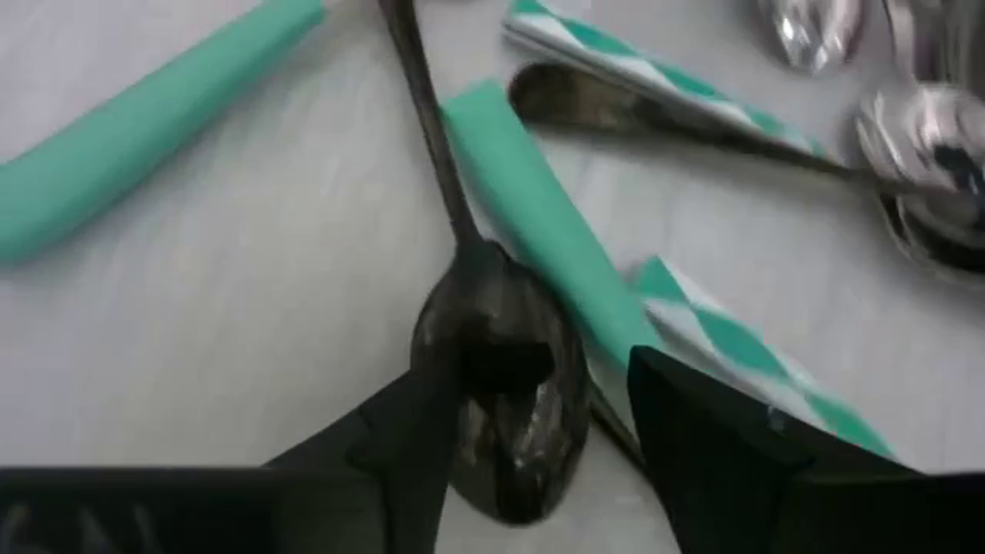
If the gripper must avoid moving toward the teal spoon handle at 73,174, should it shift left or right in the camera image?
Right
Dragging the mouse pointer from the teal-and-white patterned handle at 685,310 to the teal spoon handle at 73,174 in this image, which way would it move, right or left?
Left
If this photo were rotated 90 degrees counterclockwise, would the teal-and-white patterned handle at 685,310 end up nearer the bottom or top?
Top
Pushing a blind up over this picture from the bottom, which disappears first: the teal-and-white patterned handle at 685,310 or the teal spoon handle at 73,174?
The teal-and-white patterned handle
If a loop walks image rows from top to bottom, which of the teal-and-white patterned handle at 685,310 or the teal spoon handle at 73,174 does it hit last?
The teal-and-white patterned handle
